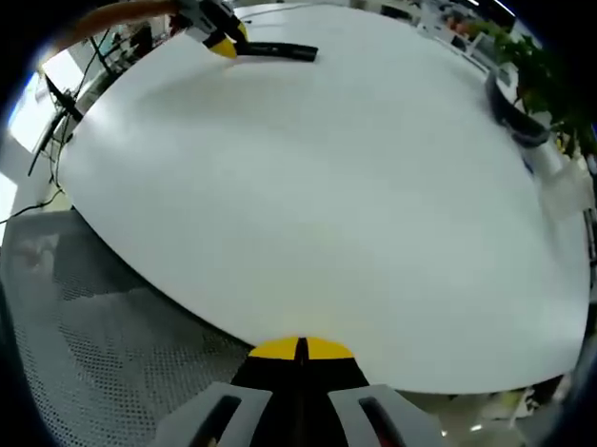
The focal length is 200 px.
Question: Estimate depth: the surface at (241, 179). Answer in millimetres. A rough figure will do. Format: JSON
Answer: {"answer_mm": 158}

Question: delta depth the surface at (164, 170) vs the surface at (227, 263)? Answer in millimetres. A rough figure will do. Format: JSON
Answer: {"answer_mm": 32}

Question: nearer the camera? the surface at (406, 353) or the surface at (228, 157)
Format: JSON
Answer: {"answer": "surface at (406, 353)"}

